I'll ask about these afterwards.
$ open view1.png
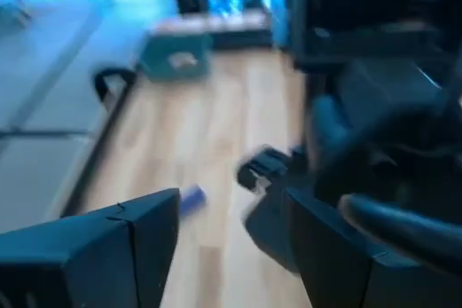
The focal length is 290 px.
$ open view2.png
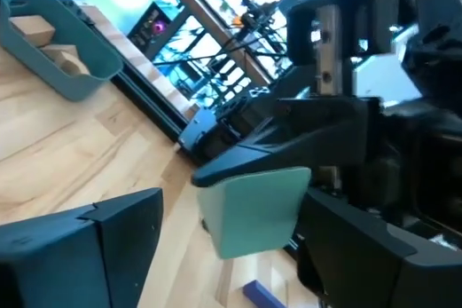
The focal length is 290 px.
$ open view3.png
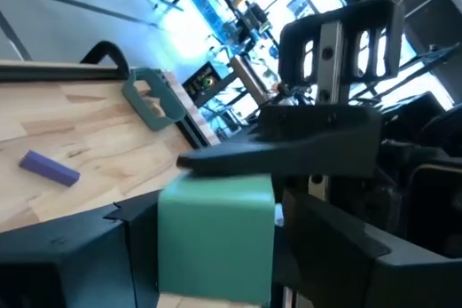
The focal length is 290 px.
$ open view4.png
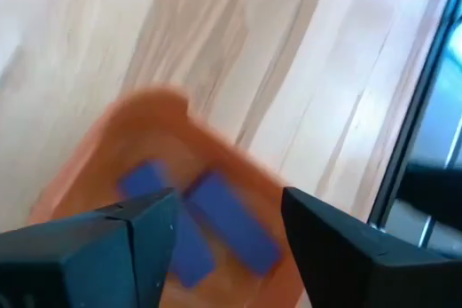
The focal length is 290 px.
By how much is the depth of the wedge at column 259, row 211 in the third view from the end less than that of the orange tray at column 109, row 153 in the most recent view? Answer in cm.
4.8 centimeters
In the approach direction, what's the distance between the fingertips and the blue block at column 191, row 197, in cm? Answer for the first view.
26.6 centimeters
